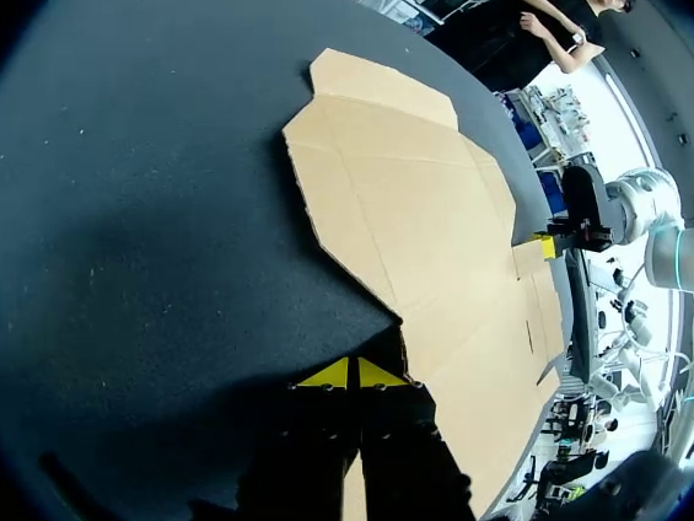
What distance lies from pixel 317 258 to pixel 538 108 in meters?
4.64

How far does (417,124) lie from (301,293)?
169mm

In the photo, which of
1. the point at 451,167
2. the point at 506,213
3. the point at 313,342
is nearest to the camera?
the point at 313,342

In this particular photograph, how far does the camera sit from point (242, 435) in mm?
72

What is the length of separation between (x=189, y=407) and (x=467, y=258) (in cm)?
18.5

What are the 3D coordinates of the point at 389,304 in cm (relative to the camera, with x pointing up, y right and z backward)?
(-2.0, 2.0, -11.9)

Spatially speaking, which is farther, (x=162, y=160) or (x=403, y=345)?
(x=403, y=345)

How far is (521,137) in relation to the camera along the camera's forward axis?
3074mm

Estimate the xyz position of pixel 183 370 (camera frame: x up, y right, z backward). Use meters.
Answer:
(-0.036, -0.055, -0.069)

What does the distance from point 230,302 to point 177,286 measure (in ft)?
0.07

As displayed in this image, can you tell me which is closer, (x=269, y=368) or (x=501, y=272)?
(x=269, y=368)

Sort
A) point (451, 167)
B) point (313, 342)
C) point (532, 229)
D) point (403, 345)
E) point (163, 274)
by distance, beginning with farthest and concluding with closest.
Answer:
point (532, 229), point (451, 167), point (403, 345), point (313, 342), point (163, 274)

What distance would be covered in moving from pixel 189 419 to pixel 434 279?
13.9 centimetres

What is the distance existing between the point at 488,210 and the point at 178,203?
0.801 ft

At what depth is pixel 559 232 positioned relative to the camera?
243 mm

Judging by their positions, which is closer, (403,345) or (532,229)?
(403,345)

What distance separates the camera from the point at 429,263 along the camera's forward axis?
0.15 metres

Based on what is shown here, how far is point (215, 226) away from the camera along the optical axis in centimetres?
8.7

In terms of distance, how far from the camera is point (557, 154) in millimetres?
2733

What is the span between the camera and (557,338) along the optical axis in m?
0.25

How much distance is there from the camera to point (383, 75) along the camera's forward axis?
0.539 feet

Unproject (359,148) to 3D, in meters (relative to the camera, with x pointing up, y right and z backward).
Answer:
(0.064, 0.007, -0.137)

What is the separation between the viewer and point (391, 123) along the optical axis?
16.5 centimetres
